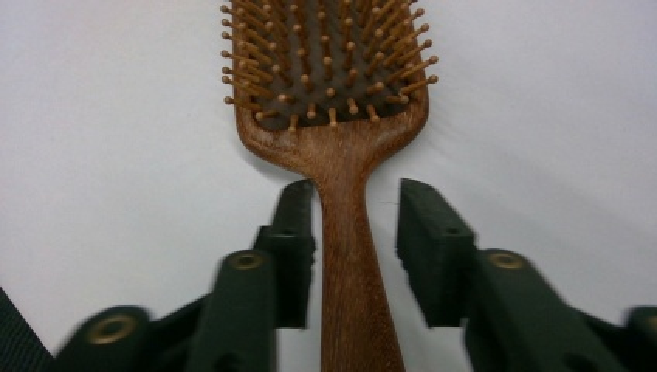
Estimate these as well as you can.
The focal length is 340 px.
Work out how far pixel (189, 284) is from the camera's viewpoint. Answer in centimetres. 14.4
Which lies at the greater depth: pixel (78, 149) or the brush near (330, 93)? pixel (78, 149)
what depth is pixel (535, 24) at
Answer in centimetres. 16.7
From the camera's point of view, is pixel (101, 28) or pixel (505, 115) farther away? pixel (101, 28)
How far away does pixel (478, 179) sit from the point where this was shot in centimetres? 15.2
